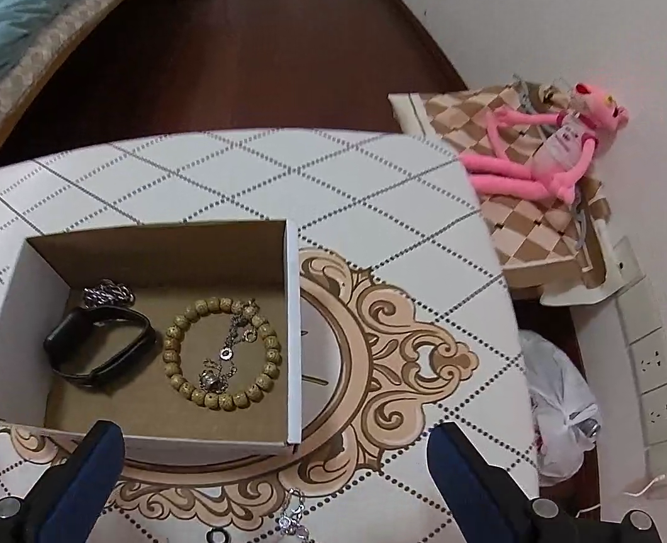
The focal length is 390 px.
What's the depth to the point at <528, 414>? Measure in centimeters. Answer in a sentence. The point at <528, 414> appears at a camera distance of 23.9 centimeters.
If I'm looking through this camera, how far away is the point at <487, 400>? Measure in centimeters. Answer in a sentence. From the lens, the point at <487, 400> is about 24.2 centimeters away.
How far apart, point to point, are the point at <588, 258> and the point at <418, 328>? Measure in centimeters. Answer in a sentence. The segment joining the point at <588, 258> and the point at <418, 328> has a length of 55.5 centimeters.
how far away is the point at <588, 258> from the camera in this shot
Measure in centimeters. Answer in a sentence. The point at <588, 258> has a depth from the camera of 61.7 centimeters.
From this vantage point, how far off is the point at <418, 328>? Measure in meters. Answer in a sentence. The point at <418, 328> is at a depth of 0.264 meters.
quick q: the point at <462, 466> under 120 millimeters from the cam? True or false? True.
